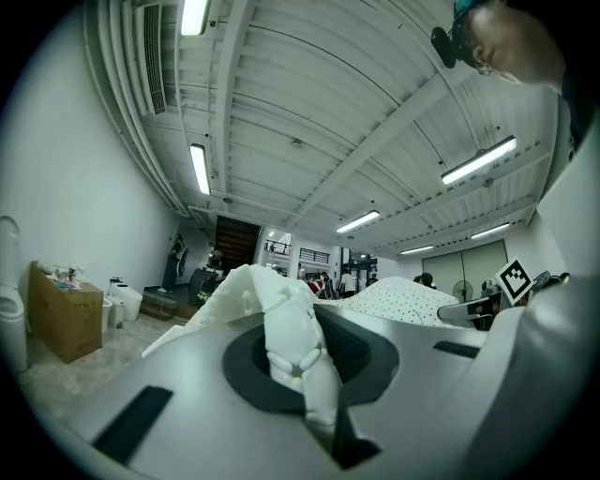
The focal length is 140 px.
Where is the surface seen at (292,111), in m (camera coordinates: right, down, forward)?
(-0.105, -1.378, 1.227)

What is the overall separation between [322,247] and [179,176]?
5023 millimetres

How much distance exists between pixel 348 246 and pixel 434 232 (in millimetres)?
2785

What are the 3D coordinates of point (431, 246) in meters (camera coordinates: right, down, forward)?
(4.144, 0.241, 3.642)

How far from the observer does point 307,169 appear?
2057 millimetres

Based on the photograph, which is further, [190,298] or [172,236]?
[172,236]

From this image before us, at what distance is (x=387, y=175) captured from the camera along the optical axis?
6.199 ft

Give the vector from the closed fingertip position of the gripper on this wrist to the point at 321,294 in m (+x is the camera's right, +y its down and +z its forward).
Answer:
(0.416, 1.243, 3.016)

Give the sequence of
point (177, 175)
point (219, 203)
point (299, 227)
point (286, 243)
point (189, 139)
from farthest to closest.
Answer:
point (286, 243) > point (299, 227) > point (219, 203) > point (177, 175) > point (189, 139)

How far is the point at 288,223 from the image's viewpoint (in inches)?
147.35

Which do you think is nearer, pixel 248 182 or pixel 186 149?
pixel 186 149

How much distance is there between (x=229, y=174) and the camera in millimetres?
2270

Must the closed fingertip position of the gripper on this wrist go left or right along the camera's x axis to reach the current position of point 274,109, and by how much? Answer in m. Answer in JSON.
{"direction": "left", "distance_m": 0.315}

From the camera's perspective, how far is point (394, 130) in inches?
43.70

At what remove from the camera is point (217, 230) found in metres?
3.741

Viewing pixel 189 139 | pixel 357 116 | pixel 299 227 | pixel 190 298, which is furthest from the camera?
pixel 299 227

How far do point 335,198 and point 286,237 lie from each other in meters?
2.443

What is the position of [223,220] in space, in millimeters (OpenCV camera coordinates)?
(-2208, -500, 3659)

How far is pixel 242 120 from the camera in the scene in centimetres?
132.6

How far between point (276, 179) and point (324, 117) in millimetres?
1325

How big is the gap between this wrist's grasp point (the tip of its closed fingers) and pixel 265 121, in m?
1.939

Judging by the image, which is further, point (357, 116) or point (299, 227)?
point (299, 227)

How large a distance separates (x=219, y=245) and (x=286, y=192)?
281.7 centimetres

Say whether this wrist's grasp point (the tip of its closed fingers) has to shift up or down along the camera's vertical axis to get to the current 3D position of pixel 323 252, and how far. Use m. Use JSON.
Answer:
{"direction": "down", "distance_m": 0.505}

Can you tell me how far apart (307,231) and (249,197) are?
186.7cm

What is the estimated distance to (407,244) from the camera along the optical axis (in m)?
4.316

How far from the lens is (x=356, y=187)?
7.539 feet
